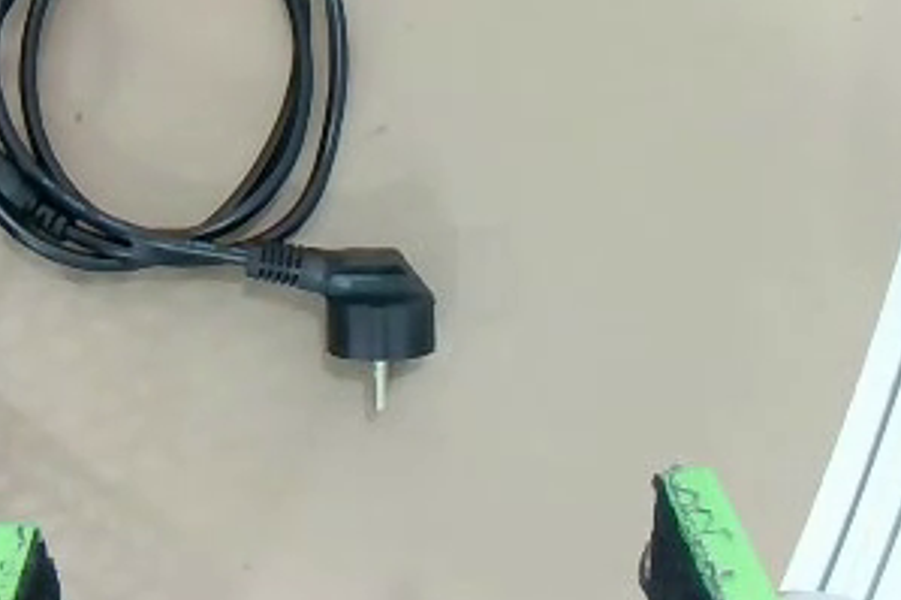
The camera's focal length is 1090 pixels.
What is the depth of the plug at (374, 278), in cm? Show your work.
Real size: about 3.5 cm
Opposite edges: (325, 324), (403, 253)
Apparent size = sqrt((403 - 325)^2 + (324 - 253)^2) = 105 px
Depth = focal length * real size / apparent size = 1090 * 3.5 / 105 = 36.3 cm
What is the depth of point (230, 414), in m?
0.38
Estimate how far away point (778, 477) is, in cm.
37.4
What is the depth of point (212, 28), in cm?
42.0
